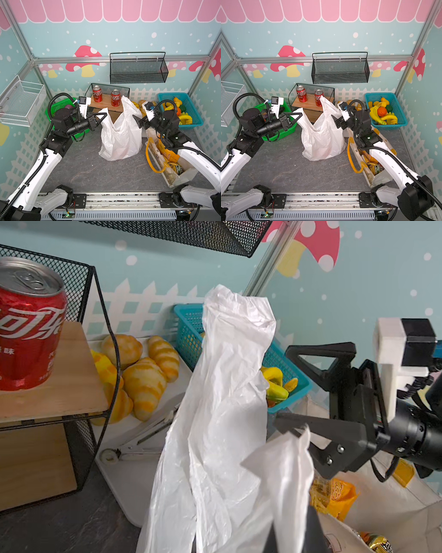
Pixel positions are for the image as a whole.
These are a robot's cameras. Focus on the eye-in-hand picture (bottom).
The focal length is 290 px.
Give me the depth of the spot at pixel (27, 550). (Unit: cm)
43.1 centimeters
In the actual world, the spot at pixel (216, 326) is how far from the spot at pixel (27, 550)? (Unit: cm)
38.0 centimeters
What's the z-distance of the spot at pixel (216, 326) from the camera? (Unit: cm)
20.6 centimeters
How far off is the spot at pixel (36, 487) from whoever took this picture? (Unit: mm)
468 millimeters
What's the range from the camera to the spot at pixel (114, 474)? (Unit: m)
0.516 meters
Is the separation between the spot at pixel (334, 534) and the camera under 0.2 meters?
Nope
